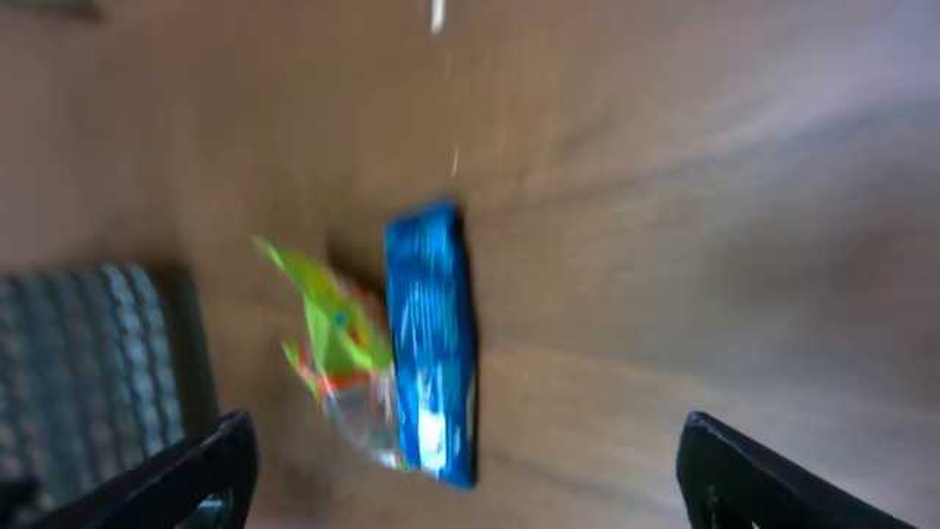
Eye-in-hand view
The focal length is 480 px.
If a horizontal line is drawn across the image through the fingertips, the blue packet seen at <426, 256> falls above it.
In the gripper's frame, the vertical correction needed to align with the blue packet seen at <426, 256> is 4.5 cm down.
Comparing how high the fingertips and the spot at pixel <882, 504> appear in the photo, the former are higher.
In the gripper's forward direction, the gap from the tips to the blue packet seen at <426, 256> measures 19.2 cm.
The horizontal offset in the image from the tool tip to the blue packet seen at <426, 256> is 2.5 cm left.
